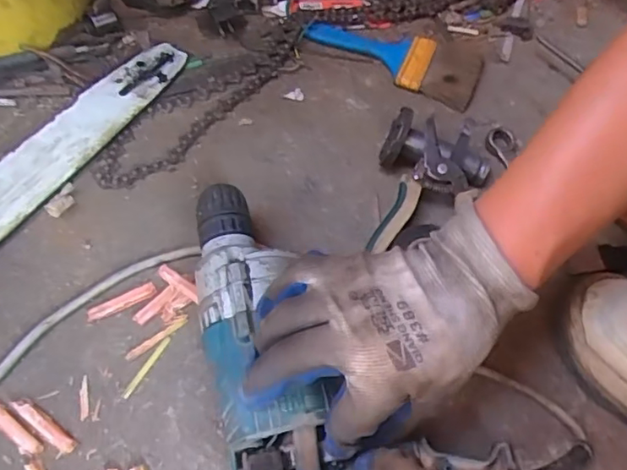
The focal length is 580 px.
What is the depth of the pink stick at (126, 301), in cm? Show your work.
Edges: (87, 317), (155, 287)
True size: about 5.6 cm
Apparent size = sqrt((155 - 87)^2 + (317 - 287)^2) = 74 px
Depth = focal length * true size / apparent size = 580 * 5.6 / 74 = 43.9 cm
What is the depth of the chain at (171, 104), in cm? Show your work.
Edges: (118, 188), (279, 44)
True size: about 20.4 cm
Apparent size = sqrt((279 - 118)^2 + (188 - 44)^2) = 216 px
Depth = focal length * true size / apparent size = 580 * 20.4 / 216 = 54.8 cm
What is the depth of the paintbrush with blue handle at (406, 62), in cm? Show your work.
Edges: (307, 26), (473, 95)
True size: about 18.8 cm
Apparent size = sqrt((473 - 307)^2 + (95 - 26)^2) = 180 px
Depth = focal length * true size / apparent size = 580 * 18.8 / 180 = 60.6 cm
